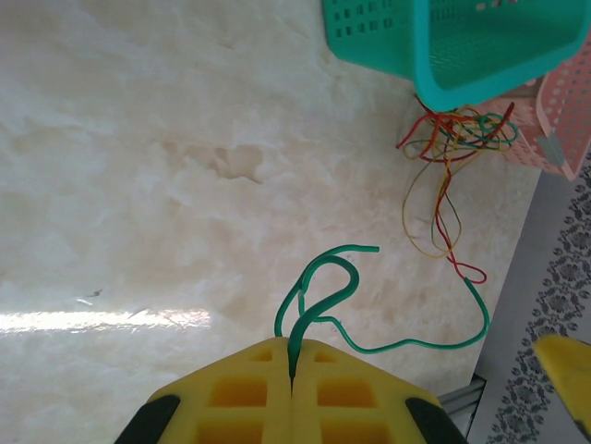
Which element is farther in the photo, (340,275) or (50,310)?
(340,275)

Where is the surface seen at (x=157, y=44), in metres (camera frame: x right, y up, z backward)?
(-0.076, 0.104, -0.209)

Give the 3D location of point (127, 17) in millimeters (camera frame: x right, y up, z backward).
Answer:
(-88, 113, -196)

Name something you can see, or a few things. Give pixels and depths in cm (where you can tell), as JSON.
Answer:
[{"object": "table", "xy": [138, 185], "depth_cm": 22.2}, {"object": "green cable", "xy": [295, 338]}]

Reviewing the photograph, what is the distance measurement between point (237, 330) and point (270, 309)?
3.3 cm

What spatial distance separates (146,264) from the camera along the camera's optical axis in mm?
237

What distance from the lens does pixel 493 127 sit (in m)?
0.35

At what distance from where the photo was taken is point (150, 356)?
0.26m

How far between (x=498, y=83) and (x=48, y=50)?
0.27 metres

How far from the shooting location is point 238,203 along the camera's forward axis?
26.9cm

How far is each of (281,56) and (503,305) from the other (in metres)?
0.68

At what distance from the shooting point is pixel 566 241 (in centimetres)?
65.1

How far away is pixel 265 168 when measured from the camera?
0.905 ft

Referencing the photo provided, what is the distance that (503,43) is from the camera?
1.042 feet

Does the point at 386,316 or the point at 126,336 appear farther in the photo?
the point at 386,316

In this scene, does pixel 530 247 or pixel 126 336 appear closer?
pixel 126 336

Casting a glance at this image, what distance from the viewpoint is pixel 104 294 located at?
22.5 centimetres

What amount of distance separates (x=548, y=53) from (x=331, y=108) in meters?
0.18
